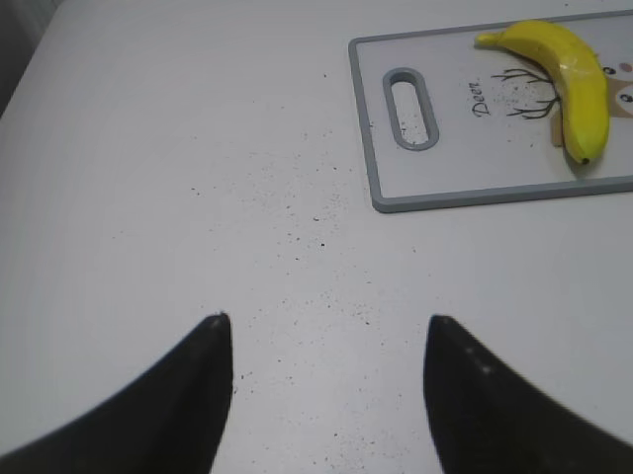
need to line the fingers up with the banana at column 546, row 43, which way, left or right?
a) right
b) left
a
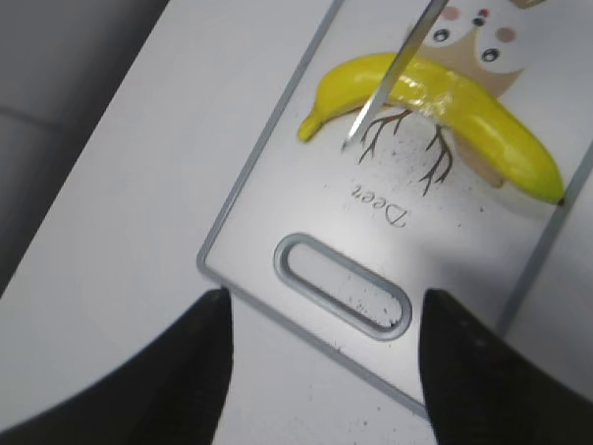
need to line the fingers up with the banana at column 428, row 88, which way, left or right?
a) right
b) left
a
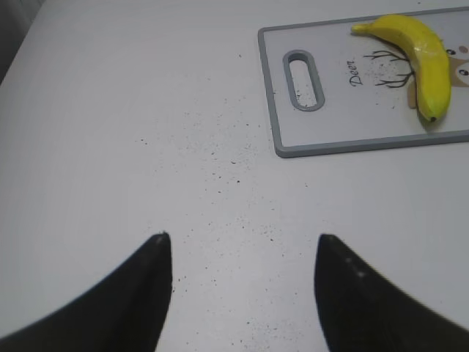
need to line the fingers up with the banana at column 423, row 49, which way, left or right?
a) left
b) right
b
